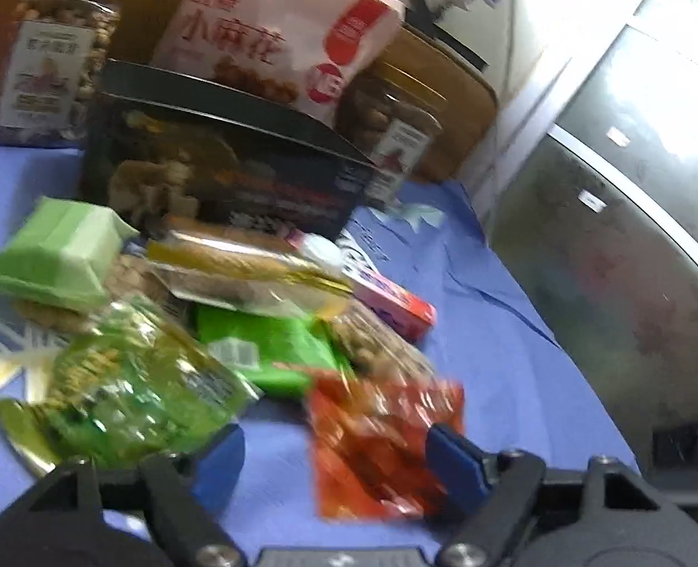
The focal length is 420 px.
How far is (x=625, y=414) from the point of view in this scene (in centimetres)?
48.9

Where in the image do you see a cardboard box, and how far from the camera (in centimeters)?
[228, 155], 23.0 centimeters

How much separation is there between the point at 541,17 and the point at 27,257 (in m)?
0.735

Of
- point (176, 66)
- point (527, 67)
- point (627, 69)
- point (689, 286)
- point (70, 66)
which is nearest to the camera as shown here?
point (70, 66)

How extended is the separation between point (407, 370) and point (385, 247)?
0.640ft

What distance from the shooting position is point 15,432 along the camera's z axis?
101 millimetres

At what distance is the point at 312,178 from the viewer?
0.898ft

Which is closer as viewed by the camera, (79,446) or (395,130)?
(79,446)

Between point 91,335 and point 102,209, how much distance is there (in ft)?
0.225

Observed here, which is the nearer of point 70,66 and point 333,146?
point 70,66

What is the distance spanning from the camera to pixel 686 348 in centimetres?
43.1

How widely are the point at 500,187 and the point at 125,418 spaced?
2.130 ft

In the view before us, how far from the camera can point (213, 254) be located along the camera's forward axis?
17.5 cm

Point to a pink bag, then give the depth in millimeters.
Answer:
[274, 33], 326 millimeters

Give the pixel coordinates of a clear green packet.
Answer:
(128, 391)

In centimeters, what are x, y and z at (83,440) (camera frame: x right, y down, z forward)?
(-8.8, 4.9, 11.0)

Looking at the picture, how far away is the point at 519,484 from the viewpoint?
0.076 metres

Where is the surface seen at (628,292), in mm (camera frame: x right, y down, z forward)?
(402, 2, 504)

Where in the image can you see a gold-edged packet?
(241, 269)

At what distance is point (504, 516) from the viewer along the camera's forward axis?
64 millimetres

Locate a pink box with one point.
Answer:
(387, 299)

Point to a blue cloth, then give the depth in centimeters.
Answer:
(471, 297), 41.9 centimeters

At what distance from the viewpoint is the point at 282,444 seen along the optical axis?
0.174 m
